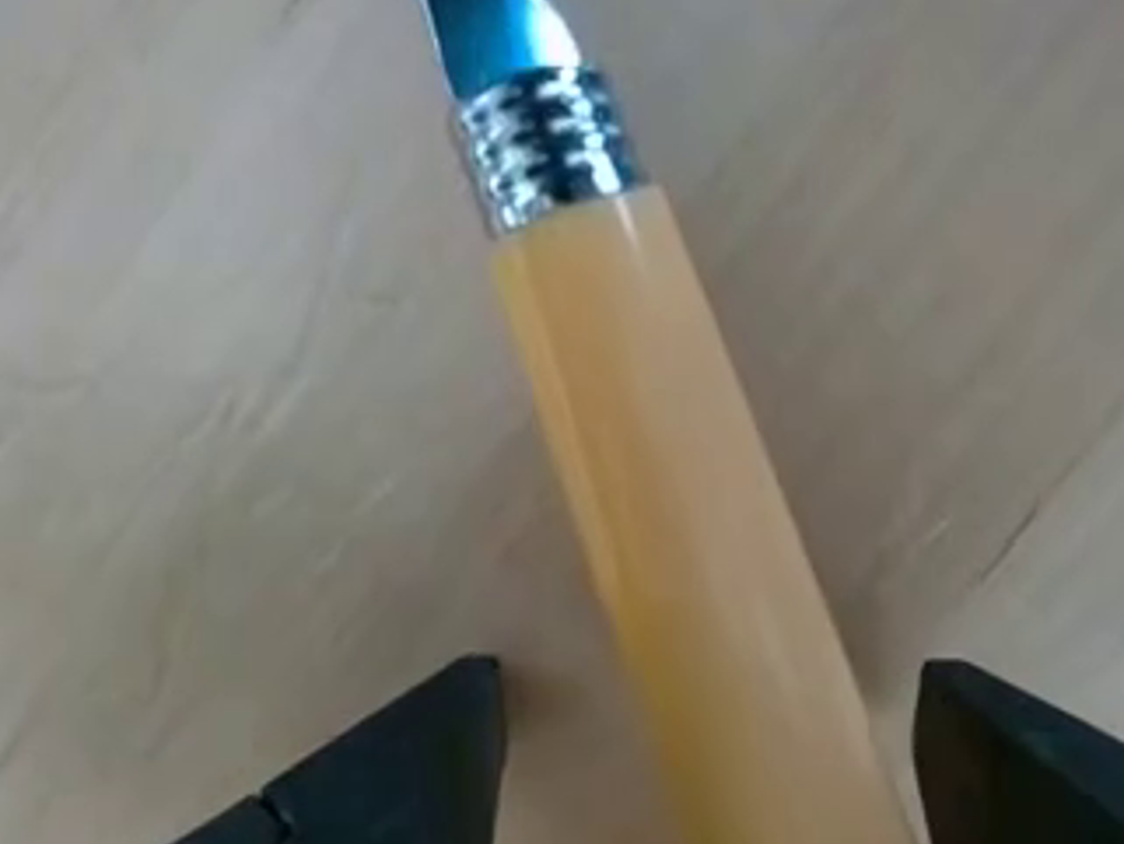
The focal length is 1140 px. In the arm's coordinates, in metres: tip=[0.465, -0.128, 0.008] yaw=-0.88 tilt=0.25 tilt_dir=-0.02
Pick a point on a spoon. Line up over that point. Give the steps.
Spoon: pixel (674, 604)
Where the gripper would land: (703, 710)
Offset right in the picture: about -0.007 m
Offset up in the picture: about 0.015 m
Picture right, in the arm's axes = (cos(yaw), sin(yaw)) = (cos(-0.88), sin(-0.88)) = (0.637, -0.771)
Picture up, in the arm's axes = (-sin(yaw), cos(yaw)) = (0.771, 0.637)
Move = offset right * picture right + offset up * picture up = -0.007 * (0.637, -0.771) + 0.015 * (0.771, 0.637) = (0.007, 0.015) m
Target = tip + move = (0.465, -0.128) + (0.007, 0.015) = (0.472, -0.113) m
Distance to move = sqrt(0.007^2 + 0.015^2) = 0.017 m
Lined up to begin with (within 0.02 m)? 0.017 < 0.02, so yes
